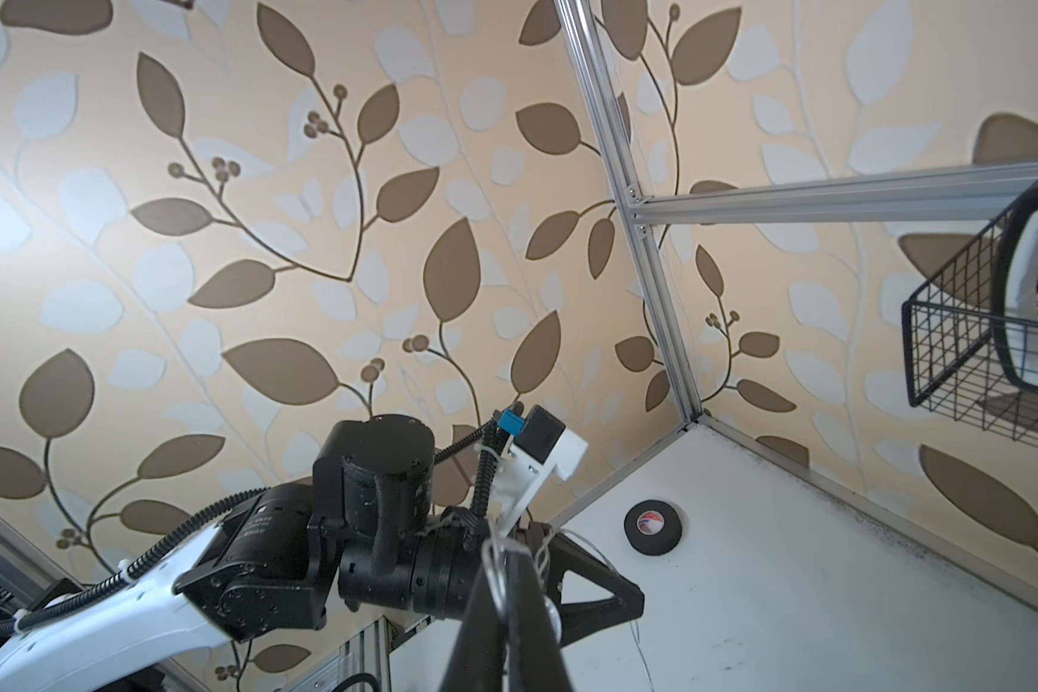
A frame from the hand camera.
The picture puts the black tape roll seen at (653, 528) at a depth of 66.7 cm.
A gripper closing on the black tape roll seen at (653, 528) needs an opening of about 8.9 cm.
